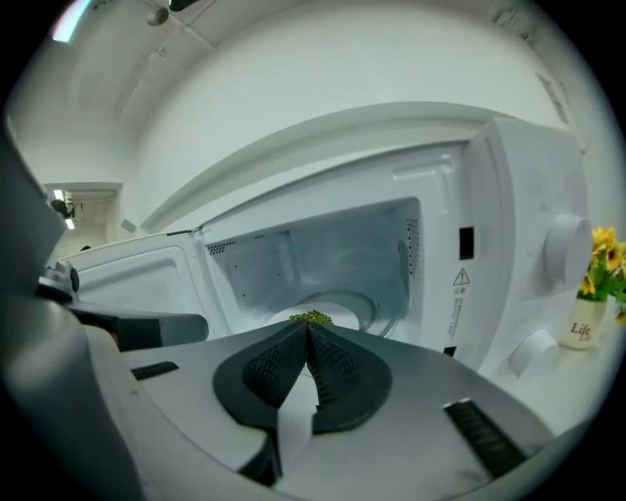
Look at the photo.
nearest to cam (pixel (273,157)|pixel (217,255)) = Pixel (217,255)
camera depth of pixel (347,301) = 11.8 in
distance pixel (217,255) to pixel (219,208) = 3.8 in
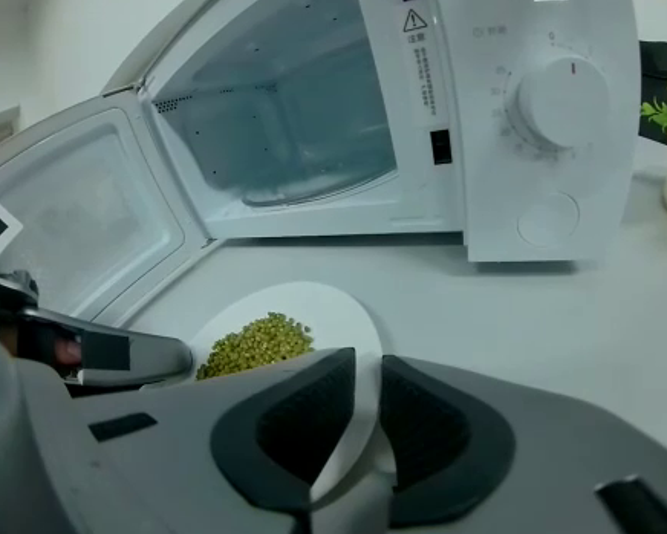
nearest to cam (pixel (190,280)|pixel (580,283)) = Pixel (580,283)
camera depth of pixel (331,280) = 7.8 in
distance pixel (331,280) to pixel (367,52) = 14.0 in
